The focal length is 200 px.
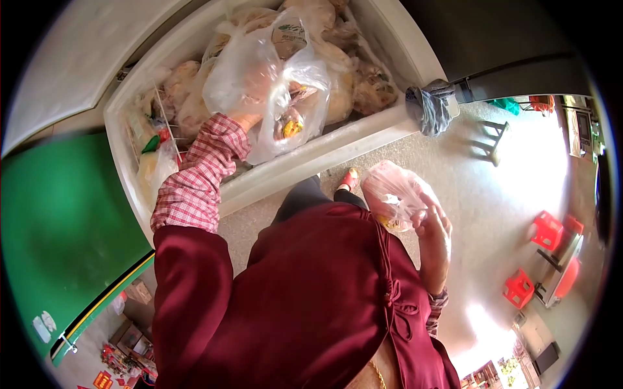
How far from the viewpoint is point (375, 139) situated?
42.6cm

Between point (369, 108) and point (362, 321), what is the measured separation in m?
0.566

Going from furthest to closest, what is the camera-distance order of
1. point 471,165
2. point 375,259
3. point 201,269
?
point 471,165
point 375,259
point 201,269

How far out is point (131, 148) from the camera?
0.513 m

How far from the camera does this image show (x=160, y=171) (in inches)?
19.35

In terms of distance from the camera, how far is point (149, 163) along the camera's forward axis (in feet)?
1.588

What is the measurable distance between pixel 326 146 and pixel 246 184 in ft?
0.705

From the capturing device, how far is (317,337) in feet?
0.503

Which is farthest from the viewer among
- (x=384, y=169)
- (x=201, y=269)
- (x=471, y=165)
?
(x=471, y=165)

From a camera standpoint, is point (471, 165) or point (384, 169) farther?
point (471, 165)

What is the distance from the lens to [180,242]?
226 mm

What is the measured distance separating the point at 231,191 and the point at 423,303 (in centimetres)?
48.3

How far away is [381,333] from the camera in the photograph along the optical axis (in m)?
0.155

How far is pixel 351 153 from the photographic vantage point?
44.3 centimetres

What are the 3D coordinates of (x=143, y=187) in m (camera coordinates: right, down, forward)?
(-0.593, -0.045, 0.566)

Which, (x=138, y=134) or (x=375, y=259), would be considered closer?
(x=375, y=259)

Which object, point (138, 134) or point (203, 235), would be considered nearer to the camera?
point (203, 235)

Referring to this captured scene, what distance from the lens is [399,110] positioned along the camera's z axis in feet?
1.377

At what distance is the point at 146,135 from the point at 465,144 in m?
1.719

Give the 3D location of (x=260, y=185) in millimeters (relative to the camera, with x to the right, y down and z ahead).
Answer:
(-105, -36, 477)

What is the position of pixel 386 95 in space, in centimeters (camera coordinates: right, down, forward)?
(25.7, -32.3, 52.4)

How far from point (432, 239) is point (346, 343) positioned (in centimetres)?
23.8

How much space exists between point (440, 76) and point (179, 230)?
0.641 meters
